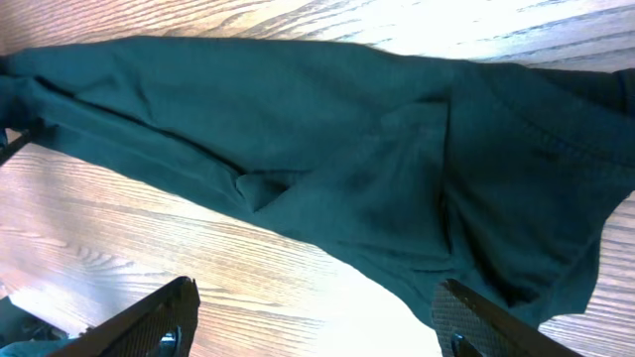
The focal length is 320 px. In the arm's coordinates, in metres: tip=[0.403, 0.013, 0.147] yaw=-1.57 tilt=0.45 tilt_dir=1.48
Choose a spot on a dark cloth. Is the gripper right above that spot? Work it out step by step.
Dark cloth: at (440, 167)
Where the gripper would land: (402, 166)
Gap right in the picture: about 0.021 m
Gap up in the picture: about 0.003 m
Picture right, in the arm's axes = (cos(yaw), sin(yaw)) = (cos(-1.57), sin(-1.57)) = (0.001, -1.000)
Picture up, in the arm's axes = (-sin(yaw), cos(yaw)) = (1.000, 0.001)
Move = gap right * picture right + gap up * picture up = 0.021 * (0.001, -1.000) + 0.003 * (1.000, 0.001) = (0.003, -0.021) m
Goal = tip + move = (0.403, 0.013) + (0.003, -0.021) = (0.406, -0.008) m
Length of the move = sqrt(0.003^2 + (-0.021)^2) = 0.021 m
Lined up (within 0.02 m)? 0.021 >= 0.02, so no
